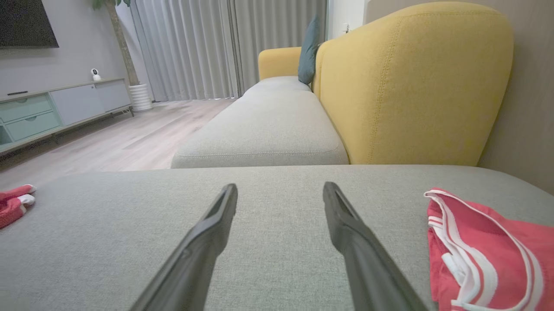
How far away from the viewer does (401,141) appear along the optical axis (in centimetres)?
51.8

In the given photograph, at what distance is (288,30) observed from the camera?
3.232 meters

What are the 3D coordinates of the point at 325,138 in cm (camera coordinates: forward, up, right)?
(67.4, 11.1, 15.2)

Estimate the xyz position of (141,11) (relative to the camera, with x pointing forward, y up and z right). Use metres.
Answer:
(3.197, 2.539, -2.116)

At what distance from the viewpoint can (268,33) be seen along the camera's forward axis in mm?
3271

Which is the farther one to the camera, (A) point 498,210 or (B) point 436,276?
(A) point 498,210

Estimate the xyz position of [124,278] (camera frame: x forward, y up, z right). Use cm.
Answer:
(22.7, -11.5, -16.7)

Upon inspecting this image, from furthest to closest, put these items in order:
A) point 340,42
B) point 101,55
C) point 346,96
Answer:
point 101,55 > point 340,42 > point 346,96

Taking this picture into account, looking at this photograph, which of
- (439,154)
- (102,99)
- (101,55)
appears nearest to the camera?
(439,154)

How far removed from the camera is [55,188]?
44.5 centimetres

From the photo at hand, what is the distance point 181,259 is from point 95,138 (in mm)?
2730

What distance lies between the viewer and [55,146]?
6.491 ft

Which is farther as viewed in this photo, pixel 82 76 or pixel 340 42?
pixel 82 76

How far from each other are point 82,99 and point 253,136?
2516 mm

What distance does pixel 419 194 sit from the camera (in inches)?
12.89

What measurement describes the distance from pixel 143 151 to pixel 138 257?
1690mm

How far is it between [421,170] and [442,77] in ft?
0.702

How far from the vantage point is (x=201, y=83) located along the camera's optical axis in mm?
3664

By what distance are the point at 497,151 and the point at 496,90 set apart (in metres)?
0.147

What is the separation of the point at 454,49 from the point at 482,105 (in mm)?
147

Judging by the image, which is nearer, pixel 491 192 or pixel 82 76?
pixel 491 192

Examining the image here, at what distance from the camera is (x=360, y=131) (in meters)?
0.583

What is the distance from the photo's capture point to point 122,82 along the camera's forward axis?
267.8cm
